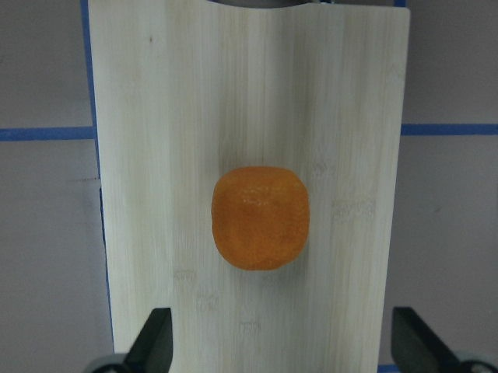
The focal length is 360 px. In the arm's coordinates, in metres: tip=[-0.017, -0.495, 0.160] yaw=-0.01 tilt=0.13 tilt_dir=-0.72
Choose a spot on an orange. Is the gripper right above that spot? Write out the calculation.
Orange: at (260, 207)
Spot straight below the gripper: (259, 253)
Error right in the picture ≈ 0.001 m
Error up in the picture ≈ 0.030 m
Picture right, in the arm's axes = (cos(yaw), sin(yaw)) = (cos(-0.01), sin(-0.01)) = (1.000, -0.010)
Picture up, in the arm's axes = (-sin(yaw), cos(yaw)) = (0.010, 1.000)
Move = error right * picture right + error up * picture up = 0.001 * (1.000, -0.010) + 0.030 * (0.010, 1.000) = (0.001, 0.030) m
New position = tip + move = (-0.017, -0.495) + (0.001, 0.030) = (-0.016, -0.465) m
Length of the move = sqrt(0.001^2 + 0.030^2) = 0.030 m
Lined up (within 0.02 m)? 0.030 >= 0.02, so no
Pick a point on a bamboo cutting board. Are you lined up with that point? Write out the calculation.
Bamboo cutting board: at (210, 88)
Spot straight below the gripper: (259, 253)
Error right in the picture ≈ -0.029 m
Error up in the picture ≈ 0.110 m
Picture right, in the arm's axes = (cos(yaw), sin(yaw)) = (cos(-0.01), sin(-0.01)) = (1.000, -0.010)
Picture up, in the arm's axes = (-sin(yaw), cos(yaw)) = (0.010, 1.000)
Move = error right * picture right + error up * picture up = -0.029 * (1.000, -0.010) + 0.110 * (0.010, 1.000) = (-0.028, 0.110) m
New position = tip + move = (-0.017, -0.495) + (-0.028, 0.110) = (-0.045, -0.385) m
Length of the move = sqrt((-0.028)^2 + 0.110^2) = 0.114 m
Lined up (within 0.02 m)? 0.114 >= 0.02, so no
